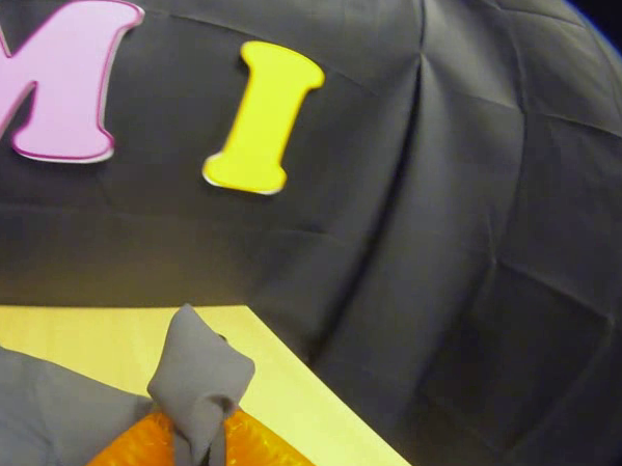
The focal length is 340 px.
The point at (168, 192) is how far from the camera? -> 20.1 inches
camera to the point at (45, 72) distance pls -> 11.8 inches
How far is the tabletop at (342, 442) from where the picture was taken? -> 14.2 inches
Verify: the point at (136, 231) has smaller depth from the camera than the point at (165, 310). Return a boolean. -> True
How far back from the lens is the point at (347, 198)? -> 29.3 inches
